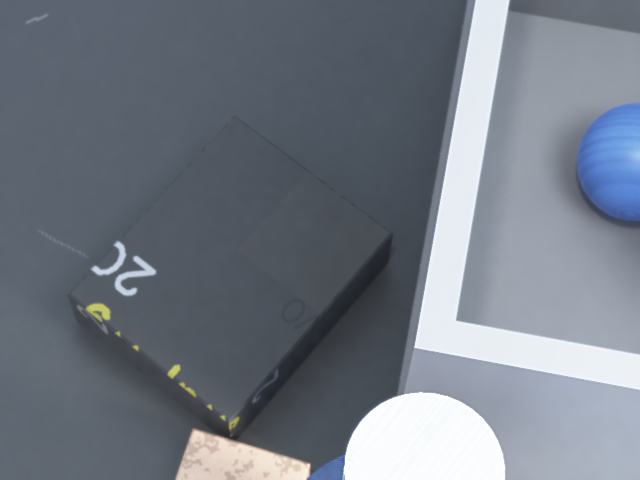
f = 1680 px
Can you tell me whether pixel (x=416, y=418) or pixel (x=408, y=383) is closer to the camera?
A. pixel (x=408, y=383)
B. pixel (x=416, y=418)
B
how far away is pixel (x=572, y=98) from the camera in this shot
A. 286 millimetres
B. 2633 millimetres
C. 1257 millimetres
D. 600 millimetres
D
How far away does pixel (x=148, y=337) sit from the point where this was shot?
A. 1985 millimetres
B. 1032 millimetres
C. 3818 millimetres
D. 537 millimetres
D
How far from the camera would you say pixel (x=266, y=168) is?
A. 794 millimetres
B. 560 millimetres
B
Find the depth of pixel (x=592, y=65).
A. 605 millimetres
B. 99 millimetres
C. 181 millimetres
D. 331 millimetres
A
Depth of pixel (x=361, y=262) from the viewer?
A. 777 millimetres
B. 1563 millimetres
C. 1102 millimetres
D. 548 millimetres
D
